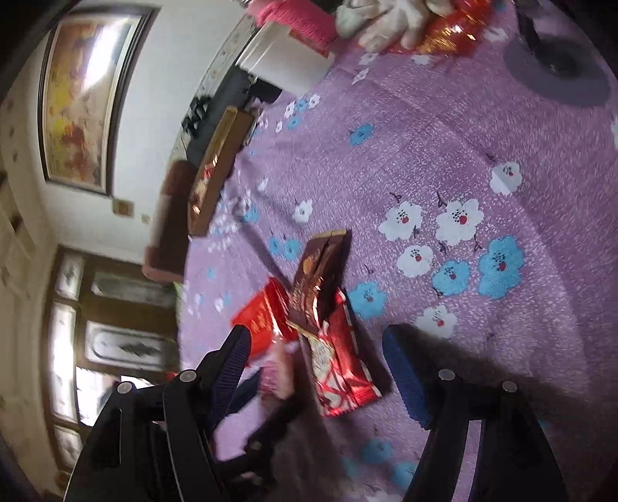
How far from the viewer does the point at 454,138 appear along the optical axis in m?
0.103

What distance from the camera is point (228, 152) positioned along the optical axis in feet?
1.371

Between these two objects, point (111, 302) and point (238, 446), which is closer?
point (238, 446)

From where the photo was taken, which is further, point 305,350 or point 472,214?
point 305,350

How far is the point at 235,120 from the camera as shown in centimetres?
38.3

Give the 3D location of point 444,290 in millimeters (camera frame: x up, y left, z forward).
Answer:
(-11, -62, 101)

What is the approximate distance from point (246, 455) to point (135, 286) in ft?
11.704

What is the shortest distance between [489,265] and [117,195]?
2.796 metres

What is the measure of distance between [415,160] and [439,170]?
1.9cm

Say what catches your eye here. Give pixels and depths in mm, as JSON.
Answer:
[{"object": "brown wrapper", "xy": [324, 266], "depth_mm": 161}]

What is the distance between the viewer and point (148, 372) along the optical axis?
7.583 ft

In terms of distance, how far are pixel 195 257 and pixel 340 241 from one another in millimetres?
502

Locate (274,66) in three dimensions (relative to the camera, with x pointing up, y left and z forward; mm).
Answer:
(238, 48, 207)

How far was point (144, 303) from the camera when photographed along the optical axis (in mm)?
2672

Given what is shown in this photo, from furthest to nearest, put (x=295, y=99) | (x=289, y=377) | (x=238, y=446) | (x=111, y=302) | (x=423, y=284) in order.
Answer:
(x=111, y=302)
(x=295, y=99)
(x=238, y=446)
(x=289, y=377)
(x=423, y=284)

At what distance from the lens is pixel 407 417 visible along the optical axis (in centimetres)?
9.9

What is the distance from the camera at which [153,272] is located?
1256 millimetres

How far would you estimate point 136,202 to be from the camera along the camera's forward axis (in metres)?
1.928
